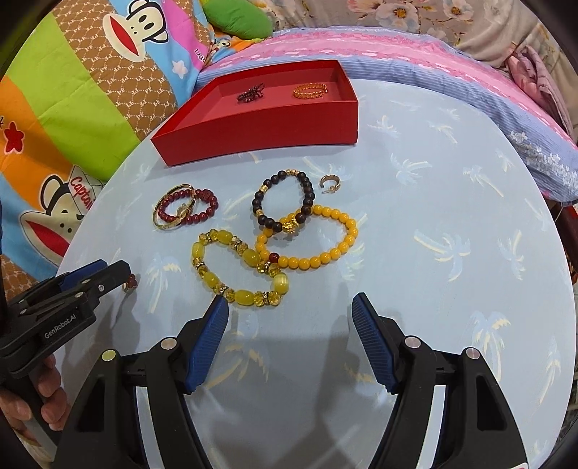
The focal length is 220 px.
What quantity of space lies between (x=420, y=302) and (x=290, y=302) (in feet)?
0.282

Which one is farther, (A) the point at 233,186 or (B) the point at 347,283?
(A) the point at 233,186

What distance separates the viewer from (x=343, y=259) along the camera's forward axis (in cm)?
15.0

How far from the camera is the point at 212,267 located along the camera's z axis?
164 millimetres

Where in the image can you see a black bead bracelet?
[284,201]

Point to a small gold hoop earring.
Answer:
(330, 182)

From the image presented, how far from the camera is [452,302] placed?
11.8 centimetres

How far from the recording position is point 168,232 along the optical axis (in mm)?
193

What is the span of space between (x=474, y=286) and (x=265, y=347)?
15.2 centimetres

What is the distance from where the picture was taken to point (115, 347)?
136 millimetres

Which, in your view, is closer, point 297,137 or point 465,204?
point 465,204

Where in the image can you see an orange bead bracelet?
[310,241]

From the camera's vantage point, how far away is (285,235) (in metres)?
0.168

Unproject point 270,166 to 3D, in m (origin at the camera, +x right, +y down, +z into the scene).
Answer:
(-0.019, -0.076, 0.214)

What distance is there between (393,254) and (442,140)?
0.185 meters

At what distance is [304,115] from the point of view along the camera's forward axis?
190 mm

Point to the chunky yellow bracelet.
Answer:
(238, 269)

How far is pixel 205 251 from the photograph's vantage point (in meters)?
0.173

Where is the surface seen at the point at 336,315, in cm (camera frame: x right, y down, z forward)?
(2.8, 4.5, 13.1)

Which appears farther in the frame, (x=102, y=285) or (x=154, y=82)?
(x=154, y=82)

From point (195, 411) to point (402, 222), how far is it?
0.665ft
